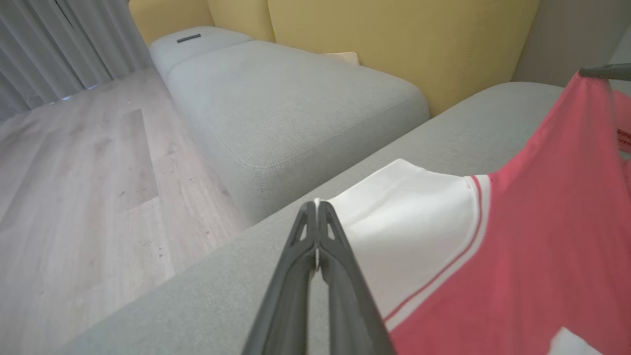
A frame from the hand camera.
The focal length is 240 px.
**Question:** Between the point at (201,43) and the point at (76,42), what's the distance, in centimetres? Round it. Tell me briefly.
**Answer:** The point at (201,43) and the point at (76,42) are 217 centimetres apart.

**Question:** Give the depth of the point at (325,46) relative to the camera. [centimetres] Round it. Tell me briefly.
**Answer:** Measured from the camera, the point at (325,46) is 100 centimetres away.

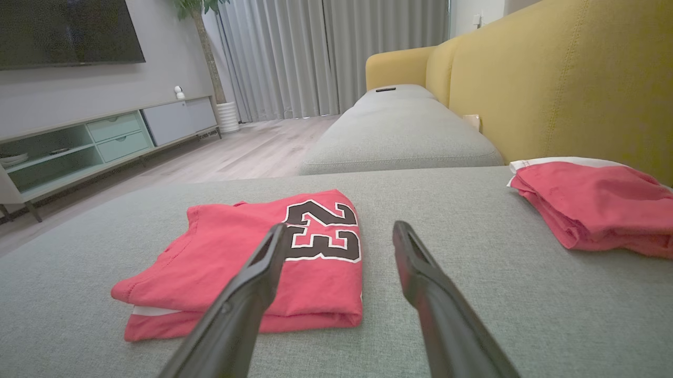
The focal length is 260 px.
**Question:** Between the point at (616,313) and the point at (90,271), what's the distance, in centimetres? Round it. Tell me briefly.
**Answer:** The point at (616,313) and the point at (90,271) are 52 centimetres apart.

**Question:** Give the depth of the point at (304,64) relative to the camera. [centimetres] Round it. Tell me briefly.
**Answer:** Measured from the camera, the point at (304,64) is 359 centimetres away.

